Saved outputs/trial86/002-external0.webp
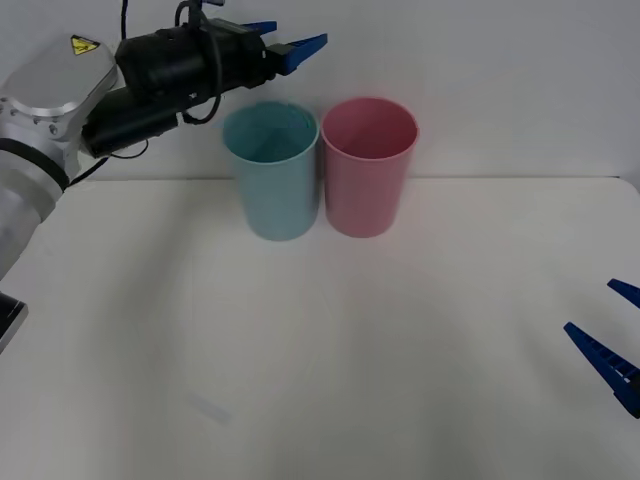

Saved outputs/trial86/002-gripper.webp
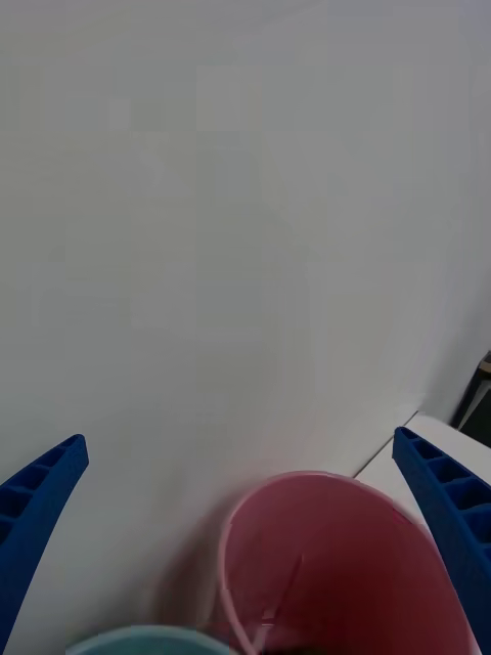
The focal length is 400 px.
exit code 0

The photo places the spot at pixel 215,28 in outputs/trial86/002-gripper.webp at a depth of 0.150 meters.
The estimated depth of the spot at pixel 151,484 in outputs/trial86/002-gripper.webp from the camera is 0.234 meters.
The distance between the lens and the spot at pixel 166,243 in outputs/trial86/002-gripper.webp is 0.169 meters.
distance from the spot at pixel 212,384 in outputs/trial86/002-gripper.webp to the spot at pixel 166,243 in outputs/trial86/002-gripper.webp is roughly 0.096 meters
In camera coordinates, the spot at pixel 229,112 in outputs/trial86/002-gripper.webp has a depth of 0.167 meters.
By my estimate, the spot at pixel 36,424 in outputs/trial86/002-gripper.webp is 0.159 meters from the camera.
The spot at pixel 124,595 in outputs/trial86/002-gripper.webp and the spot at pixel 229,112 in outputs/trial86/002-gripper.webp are 0.290 meters apart.
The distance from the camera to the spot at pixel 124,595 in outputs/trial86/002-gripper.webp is 0.261 meters.
